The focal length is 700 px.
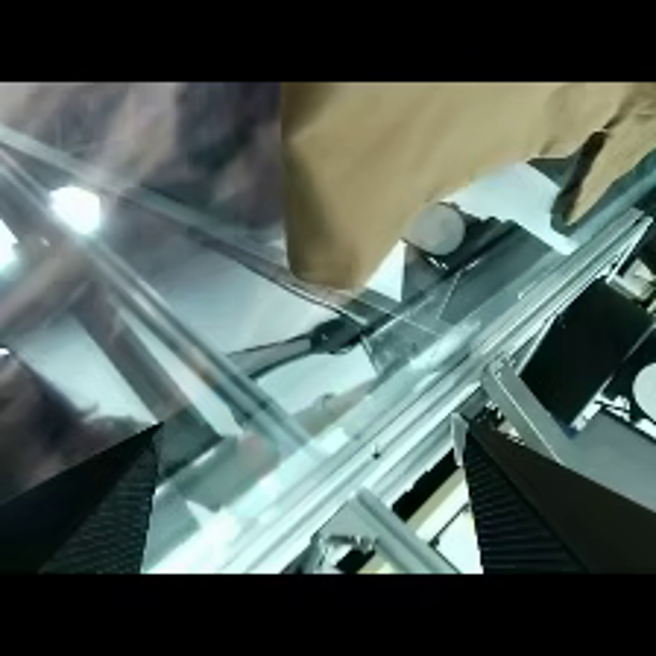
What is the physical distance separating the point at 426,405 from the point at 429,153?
0.28 meters

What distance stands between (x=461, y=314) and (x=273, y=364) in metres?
0.20

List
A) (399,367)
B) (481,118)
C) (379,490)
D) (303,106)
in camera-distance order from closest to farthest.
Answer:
(303,106)
(481,118)
(399,367)
(379,490)

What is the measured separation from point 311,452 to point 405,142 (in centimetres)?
21.7

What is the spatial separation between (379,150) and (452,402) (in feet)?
1.09

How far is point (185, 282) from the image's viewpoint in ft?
0.82

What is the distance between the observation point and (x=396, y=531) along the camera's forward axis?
480mm

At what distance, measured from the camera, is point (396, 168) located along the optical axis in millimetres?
279

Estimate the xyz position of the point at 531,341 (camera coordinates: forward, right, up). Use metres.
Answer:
(0.666, 0.214, -0.002)

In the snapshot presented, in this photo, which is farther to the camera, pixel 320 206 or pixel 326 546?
pixel 326 546

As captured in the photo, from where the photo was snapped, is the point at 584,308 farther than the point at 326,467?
Yes

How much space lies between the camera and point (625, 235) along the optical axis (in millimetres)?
750

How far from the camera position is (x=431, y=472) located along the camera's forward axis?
29.96 inches

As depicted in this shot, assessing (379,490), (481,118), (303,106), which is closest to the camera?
(303,106)

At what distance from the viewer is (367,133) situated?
0.811ft

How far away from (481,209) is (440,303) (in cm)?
6.4

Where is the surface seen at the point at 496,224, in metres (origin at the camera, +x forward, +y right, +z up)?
(0.448, 0.121, 0.074)

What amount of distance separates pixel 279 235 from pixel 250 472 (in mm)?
156

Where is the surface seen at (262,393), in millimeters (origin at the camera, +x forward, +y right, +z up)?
(338, -21, -26)

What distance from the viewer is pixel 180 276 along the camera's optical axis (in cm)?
24.6

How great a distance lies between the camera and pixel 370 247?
0.994 feet

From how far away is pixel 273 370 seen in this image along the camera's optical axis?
0.33 meters
